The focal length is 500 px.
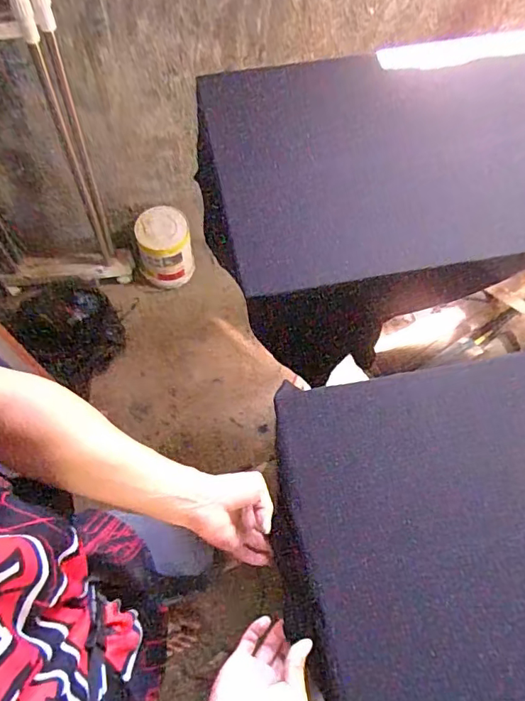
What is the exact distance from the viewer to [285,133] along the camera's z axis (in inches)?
38.17

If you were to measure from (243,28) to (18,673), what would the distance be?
4.432ft

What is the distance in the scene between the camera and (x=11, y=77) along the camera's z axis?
1.120 metres

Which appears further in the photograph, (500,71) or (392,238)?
(392,238)

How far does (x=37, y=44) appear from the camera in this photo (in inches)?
40.93

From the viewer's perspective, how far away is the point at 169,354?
166.5 cm

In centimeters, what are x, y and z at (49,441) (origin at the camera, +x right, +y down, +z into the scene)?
(-19.3, 8.3, 43.1)

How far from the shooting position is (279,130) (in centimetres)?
96.3

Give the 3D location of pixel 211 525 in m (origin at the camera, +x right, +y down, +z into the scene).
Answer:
(-0.057, 0.187, 0.517)

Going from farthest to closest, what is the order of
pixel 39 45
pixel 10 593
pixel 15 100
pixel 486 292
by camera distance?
pixel 486 292 > pixel 15 100 > pixel 39 45 > pixel 10 593

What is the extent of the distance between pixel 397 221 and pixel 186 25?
0.660m

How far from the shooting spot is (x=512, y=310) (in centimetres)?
148.0

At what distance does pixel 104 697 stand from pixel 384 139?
3.199 feet

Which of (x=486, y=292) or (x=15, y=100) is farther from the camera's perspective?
(x=486, y=292)

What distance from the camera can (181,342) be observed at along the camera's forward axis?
1684 mm

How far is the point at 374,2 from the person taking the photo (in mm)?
1286

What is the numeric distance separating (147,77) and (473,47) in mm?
731

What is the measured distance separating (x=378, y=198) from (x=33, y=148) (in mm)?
899

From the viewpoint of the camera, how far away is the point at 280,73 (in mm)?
892

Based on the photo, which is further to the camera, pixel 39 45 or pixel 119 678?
pixel 39 45

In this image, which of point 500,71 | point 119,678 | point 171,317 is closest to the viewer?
point 119,678

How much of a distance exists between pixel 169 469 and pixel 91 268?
1.290 meters

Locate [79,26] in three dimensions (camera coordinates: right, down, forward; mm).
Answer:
(-386, -667, 1071)
